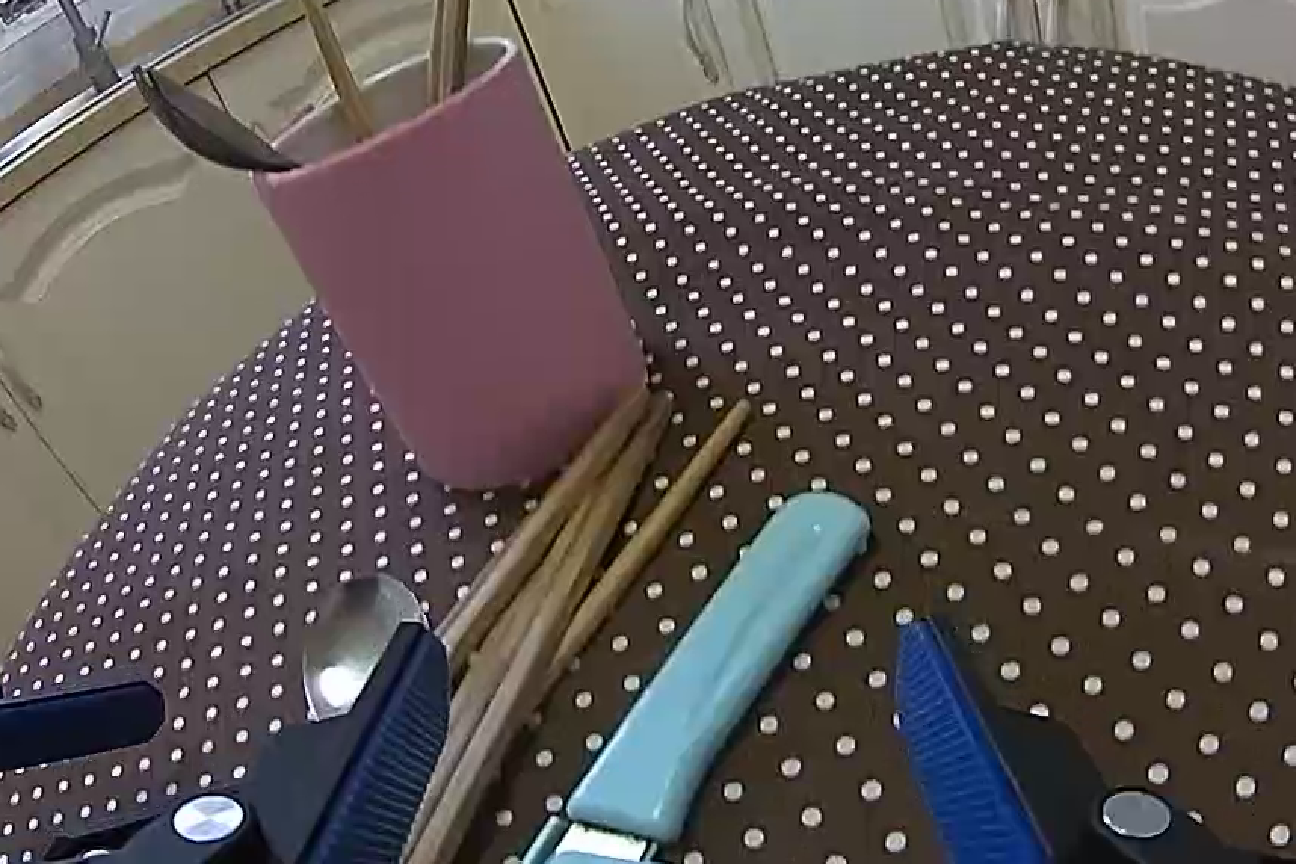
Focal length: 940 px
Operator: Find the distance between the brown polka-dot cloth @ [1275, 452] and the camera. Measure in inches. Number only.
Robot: 7.4
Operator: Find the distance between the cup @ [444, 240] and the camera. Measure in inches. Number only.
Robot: 8.8
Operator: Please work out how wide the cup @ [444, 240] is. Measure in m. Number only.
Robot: 0.076
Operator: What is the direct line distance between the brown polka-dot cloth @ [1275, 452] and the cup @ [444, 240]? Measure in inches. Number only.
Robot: 8.2
